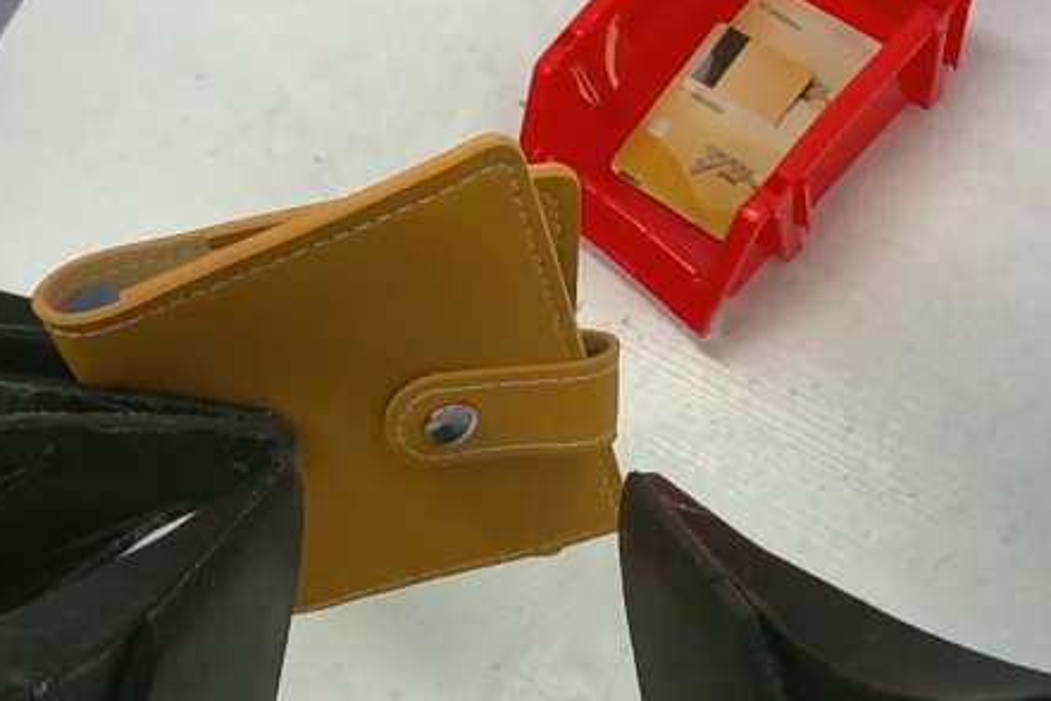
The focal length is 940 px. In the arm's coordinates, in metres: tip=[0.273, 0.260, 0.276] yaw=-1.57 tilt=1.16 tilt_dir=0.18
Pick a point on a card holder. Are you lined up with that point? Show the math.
Card holder: pixel (399, 315)
Spot straight below the gripper: (545, 519)
Gap right in the image ≈ -0.003 m
Gap up in the image ≈ 0.025 m
Image right, in the arm's axes = (cos(yaw), sin(yaw)) = (cos(-1.57), sin(-1.57)) = (0.001, -1.000)
Image up, in the arm's axes = (-sin(yaw), cos(yaw)) = (1.000, 0.001)
Move = gap right × image right + gap up × image up = -0.003 × (0.001, -1.000) + 0.025 × (1.000, 0.001) = (0.025, 0.003) m
New position = tip + move = (0.273, 0.260) + (0.025, 0.003) = (0.298, 0.263) m
Distance to move = √(0.025² + 0.003²) = 0.025 m
Lined up (within 0.02 m)? 0.025 ≥ 0.02, so no
